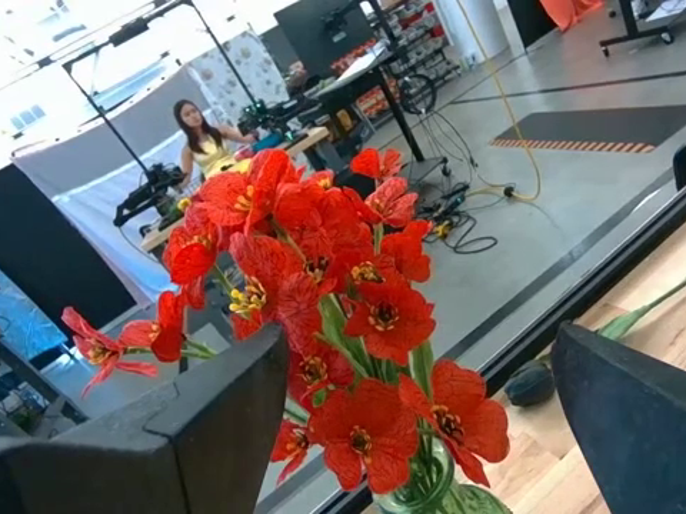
### Would you say the spot at pixel (x=546, y=47) or the spot at pixel (x=496, y=329) is farther from the camera? Use a full sentence.
Between the spot at pixel (x=546, y=47) and the spot at pixel (x=496, y=329), the more distant from the lens is the spot at pixel (x=546, y=47).

### So is the spot at pixel (x=496, y=314) further from the camera than 4 metres, would you say? True or false?
False.

### Is the spot at pixel (x=405, y=331) nearer the camera than the spot at pixel (x=325, y=54), or is it the reverse? Use a full sentence.
Between the spot at pixel (x=405, y=331) and the spot at pixel (x=325, y=54), the one more in the foreground is the spot at pixel (x=405, y=331).

### Distance of the spot at pixel (x=648, y=93) from the lens, in meters? Use a full sentence.
In camera coordinates, the spot at pixel (x=648, y=93) has a depth of 2.73 metres.

### Camera distance of the spot at pixel (x=559, y=177), in meters? Use a full sentence.
The z-distance from the camera to the spot at pixel (x=559, y=177) is 2.47 metres.

### Between the spot at pixel (x=405, y=331) and the spot at pixel (x=496, y=314), what's the distance, in meters? Use a full sentence.
The vector from the spot at pixel (x=405, y=331) to the spot at pixel (x=496, y=314) has a length of 1.80 metres.

